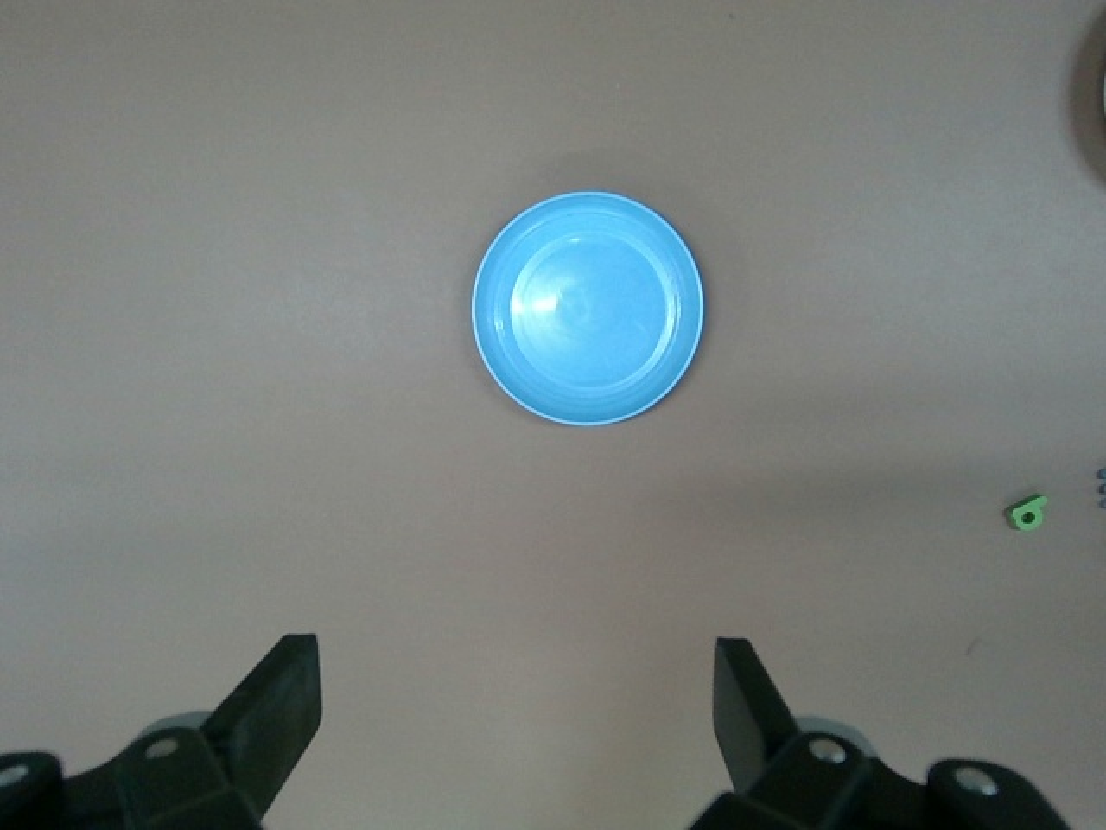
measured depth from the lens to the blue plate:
59.1 cm.
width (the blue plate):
19.9 cm.
